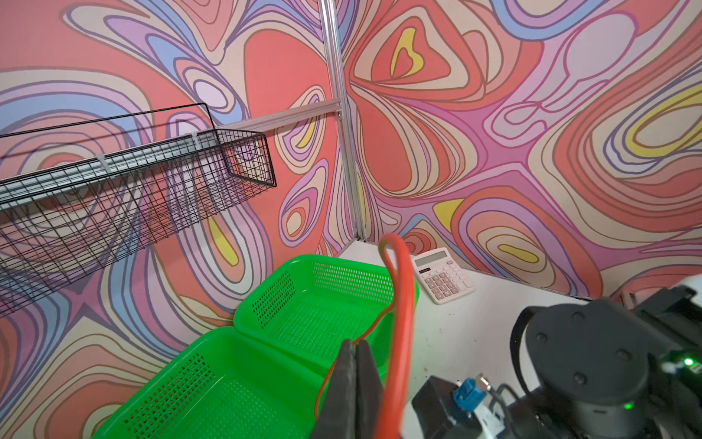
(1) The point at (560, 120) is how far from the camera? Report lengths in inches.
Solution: 19.8
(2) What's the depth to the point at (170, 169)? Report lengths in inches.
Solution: 18.4
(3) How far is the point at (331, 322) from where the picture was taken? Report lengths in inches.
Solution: 24.4
